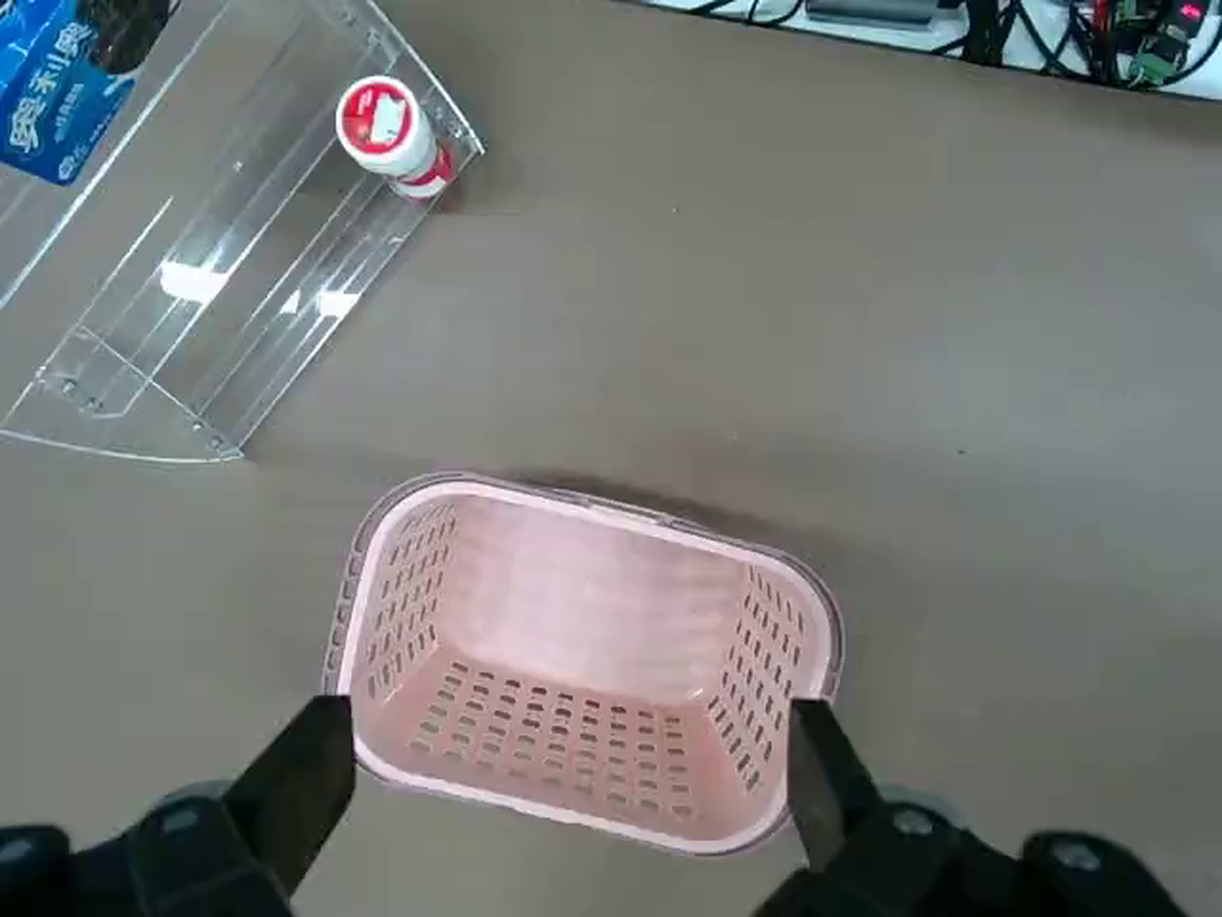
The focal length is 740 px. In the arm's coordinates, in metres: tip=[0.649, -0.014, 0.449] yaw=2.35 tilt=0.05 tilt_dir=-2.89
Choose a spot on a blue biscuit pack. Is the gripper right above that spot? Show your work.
Blue biscuit pack: pixel (73, 56)
Spot straight below the gripper: (596, 514)
Error right in the image ≈ -0.238 m
Error up in the image ≈ 0.227 m
Image right, in the arm's axes = (cos(yaw), sin(yaw)) = (cos(2.35), sin(2.35)) = (-0.703, 0.711)
Image up, in the arm's axes = (-sin(yaw), cos(yaw)) = (-0.711, -0.703)
Move = error right × image right + error up × image up = -0.238 × (-0.703, 0.711) + 0.227 × (-0.711, -0.703) = (0.006, -0.329) m
Target = tip + move = (0.649, -0.014) + (0.006, -0.329) = (0.655, -0.343) m
Length of the move = √(0.006² + (-0.329)²) = 0.329 m
Lined up (within 0.02 m)? 0.329 ≥ 0.02, so no
